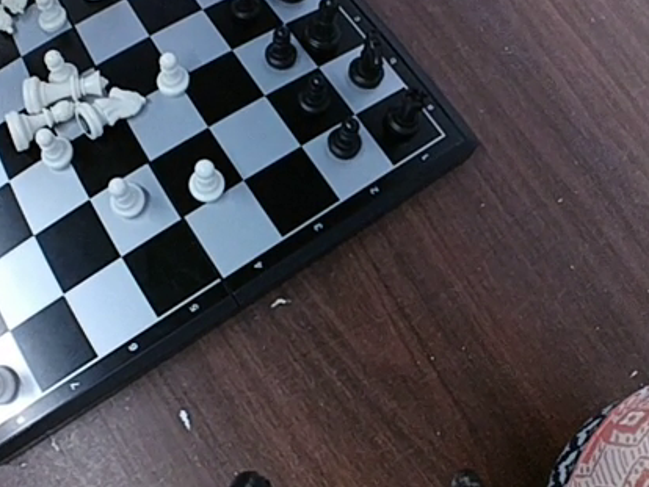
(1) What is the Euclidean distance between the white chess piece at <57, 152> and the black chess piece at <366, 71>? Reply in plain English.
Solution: The actual distance between the white chess piece at <57, 152> and the black chess piece at <366, 71> is close to 152 millimeters.
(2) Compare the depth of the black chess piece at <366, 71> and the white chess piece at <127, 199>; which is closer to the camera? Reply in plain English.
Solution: When the black chess piece at <366, 71> and the white chess piece at <127, 199> are compared by distance to the camera, the closer is the white chess piece.
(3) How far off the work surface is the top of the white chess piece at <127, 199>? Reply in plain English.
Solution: The top of the white chess piece at <127, 199> is 29 millimeters above the work surface.
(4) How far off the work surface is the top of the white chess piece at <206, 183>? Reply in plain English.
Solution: Measured up from the work surface, the highest point of the white chess piece at <206, 183> is at 26 millimeters.
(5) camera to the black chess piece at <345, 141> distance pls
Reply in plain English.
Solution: Along the camera's viewing axis, the black chess piece at <345, 141> is 241 millimeters out.
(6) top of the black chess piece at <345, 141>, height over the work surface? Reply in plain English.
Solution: The top of the black chess piece at <345, 141> is 34 millimeters above the work surface.
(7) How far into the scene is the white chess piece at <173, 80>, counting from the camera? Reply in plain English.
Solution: The estimated depth of the white chess piece at <173, 80> from the camera is 238 millimeters.
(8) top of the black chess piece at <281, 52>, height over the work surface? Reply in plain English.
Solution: The top of the black chess piece at <281, 52> is 37 millimeters above the work surface.
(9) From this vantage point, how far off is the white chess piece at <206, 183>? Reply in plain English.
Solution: The white chess piece at <206, 183> sits 226 millimeters from the camera.
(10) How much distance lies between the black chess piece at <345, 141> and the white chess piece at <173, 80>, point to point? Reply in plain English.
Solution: The segment joining the black chess piece at <345, 141> and the white chess piece at <173, 80> has a length of 87 millimeters.
